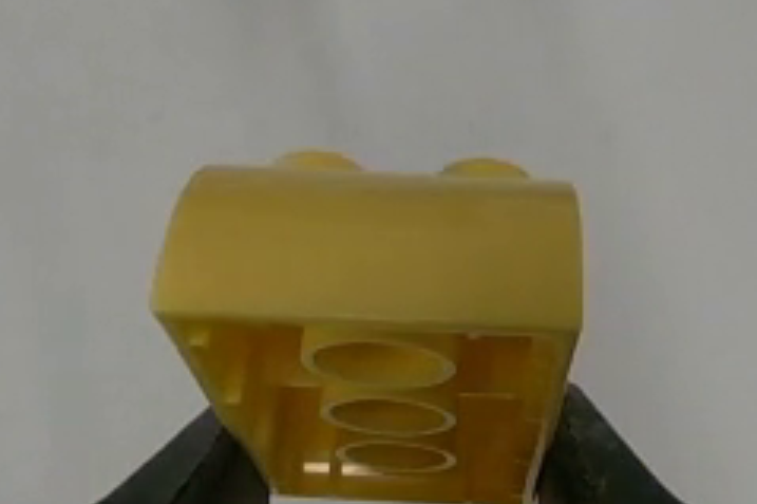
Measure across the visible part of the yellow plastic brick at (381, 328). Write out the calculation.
True size ≈ 3.1 cm
Opposite edges: (158, 320), (573, 336)
Size in pixels = √((573 - 158)² + (336 - 320)²) = 415 px
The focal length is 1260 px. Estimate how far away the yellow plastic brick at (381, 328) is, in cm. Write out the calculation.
Distance from the camera = focal length · true size / size in pixels = 1260 · 3.1 / 415 = 9.4 cm
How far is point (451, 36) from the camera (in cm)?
44.5
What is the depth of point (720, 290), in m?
0.39
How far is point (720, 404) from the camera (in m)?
0.38
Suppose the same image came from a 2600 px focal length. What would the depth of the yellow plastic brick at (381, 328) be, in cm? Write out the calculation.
Distance from the camera = focal length · true size / size in pixels = 2600 · 3.1 / 415 = 19.4 cm
